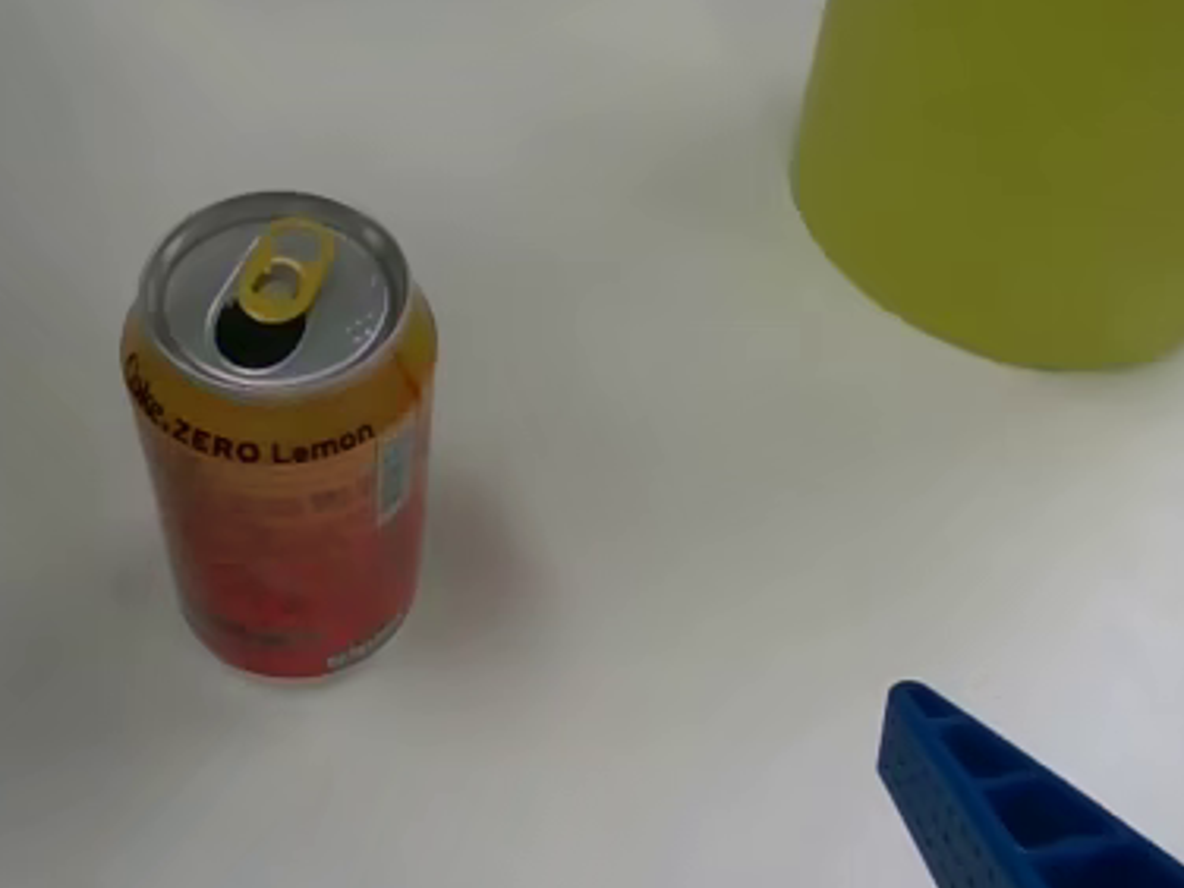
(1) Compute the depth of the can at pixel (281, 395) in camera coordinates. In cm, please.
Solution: 23.5 cm
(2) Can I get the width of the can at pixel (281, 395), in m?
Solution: 0.059 m
